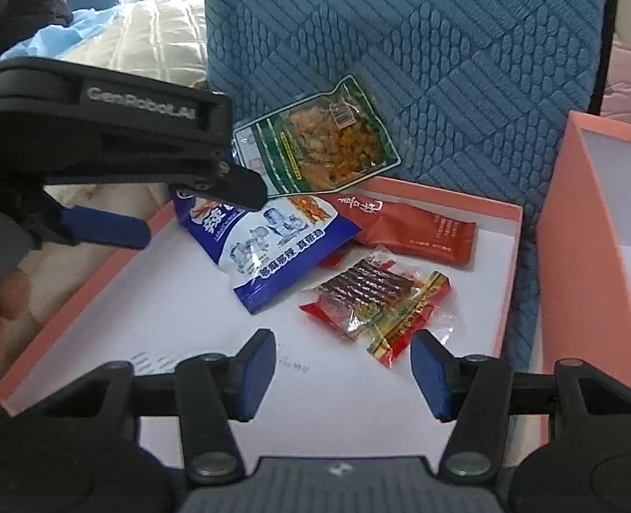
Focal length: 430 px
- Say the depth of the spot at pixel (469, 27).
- Around 29.6 centimeters.
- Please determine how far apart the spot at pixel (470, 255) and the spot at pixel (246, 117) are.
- Approximately 26.2 centimeters.
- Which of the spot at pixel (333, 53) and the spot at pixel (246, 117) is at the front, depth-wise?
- That would be the spot at pixel (333, 53).
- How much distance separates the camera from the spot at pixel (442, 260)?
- The spot at pixel (442, 260) sits about 35.0 centimeters away.
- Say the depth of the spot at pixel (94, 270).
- 35.1 centimeters from the camera.
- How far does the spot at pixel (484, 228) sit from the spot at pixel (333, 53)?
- I get 20.9 centimeters.
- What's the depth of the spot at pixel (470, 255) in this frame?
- Close to 34.8 centimeters.
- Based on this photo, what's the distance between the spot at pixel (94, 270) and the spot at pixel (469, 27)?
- I'd say 37.7 centimeters.
